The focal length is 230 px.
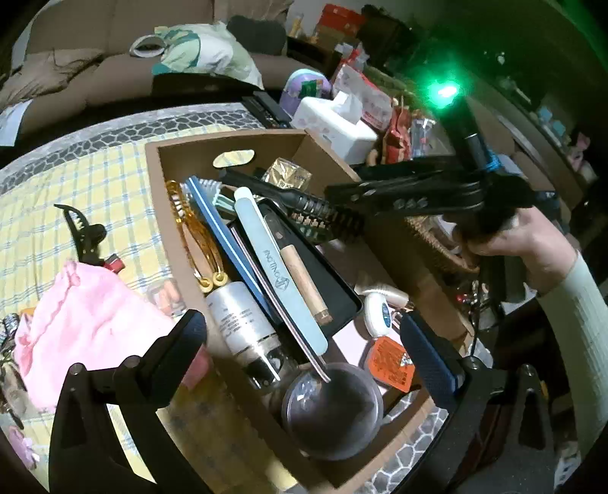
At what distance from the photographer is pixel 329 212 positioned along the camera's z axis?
26.6 cm

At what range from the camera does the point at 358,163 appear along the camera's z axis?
0.46m

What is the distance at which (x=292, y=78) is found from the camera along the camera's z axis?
50.4 centimetres

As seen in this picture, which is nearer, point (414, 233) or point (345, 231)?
point (345, 231)

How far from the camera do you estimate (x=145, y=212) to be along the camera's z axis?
0.820 ft

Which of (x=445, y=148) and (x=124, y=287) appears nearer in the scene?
(x=124, y=287)

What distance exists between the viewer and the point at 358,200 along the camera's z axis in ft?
0.59

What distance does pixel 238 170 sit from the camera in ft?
1.03

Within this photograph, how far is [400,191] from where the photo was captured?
0.473ft

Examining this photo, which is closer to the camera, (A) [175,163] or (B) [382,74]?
(A) [175,163]

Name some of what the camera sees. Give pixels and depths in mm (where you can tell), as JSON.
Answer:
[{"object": "cardboard box", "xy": [182, 243]}, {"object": "pink cloth", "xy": [84, 312]}, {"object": "pale nail file", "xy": [279, 266], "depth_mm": 215}]

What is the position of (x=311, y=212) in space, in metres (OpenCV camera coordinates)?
(0.010, -0.037, 0.267)

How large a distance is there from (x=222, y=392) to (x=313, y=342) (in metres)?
0.10

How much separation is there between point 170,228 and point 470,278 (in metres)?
0.53

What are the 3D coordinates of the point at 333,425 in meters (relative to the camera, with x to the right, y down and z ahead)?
(0.023, 0.136, 0.139)

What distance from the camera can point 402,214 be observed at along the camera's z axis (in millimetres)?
150

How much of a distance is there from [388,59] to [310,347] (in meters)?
2.68

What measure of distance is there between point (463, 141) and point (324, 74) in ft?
4.58
